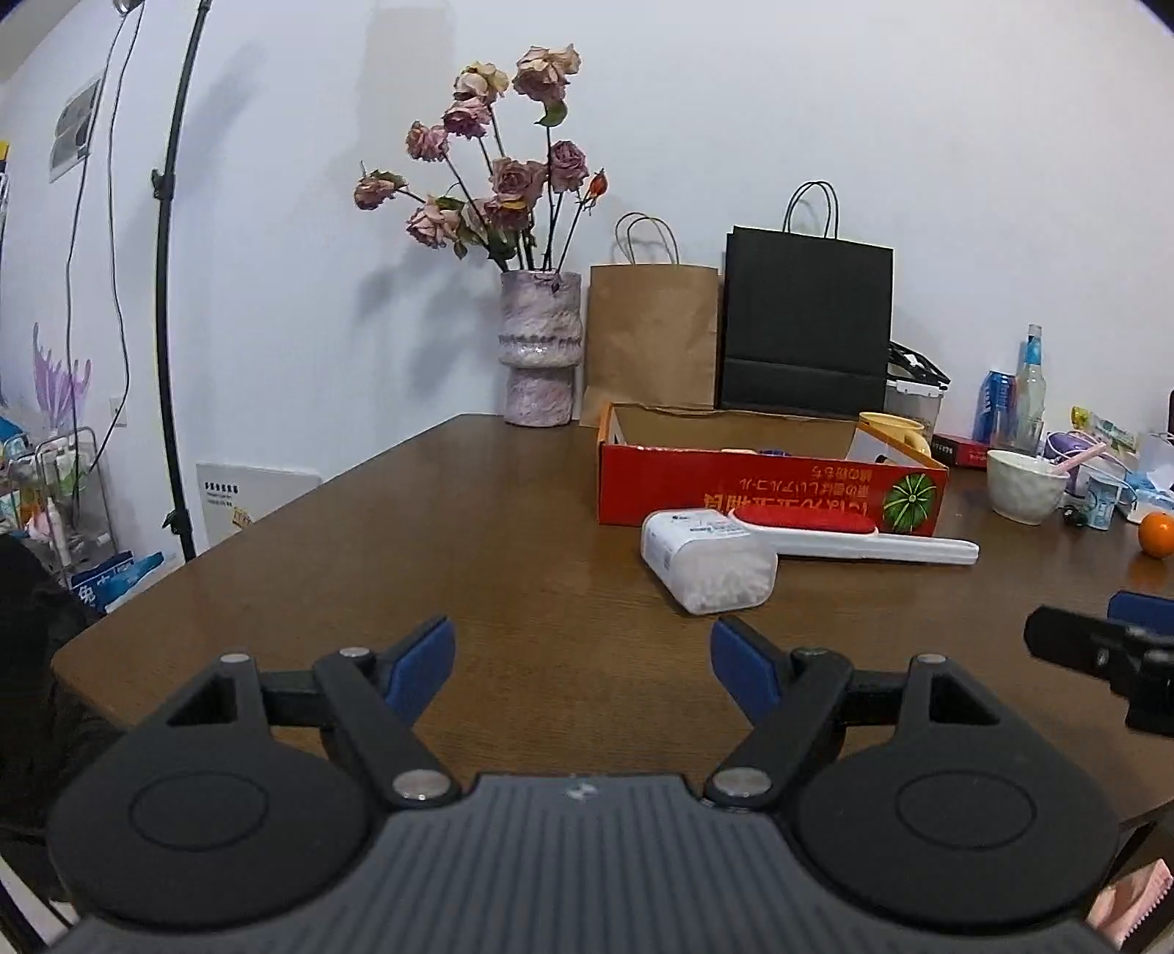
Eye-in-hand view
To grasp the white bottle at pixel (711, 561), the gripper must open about 85 mm.
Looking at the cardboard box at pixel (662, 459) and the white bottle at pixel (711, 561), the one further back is the cardboard box.
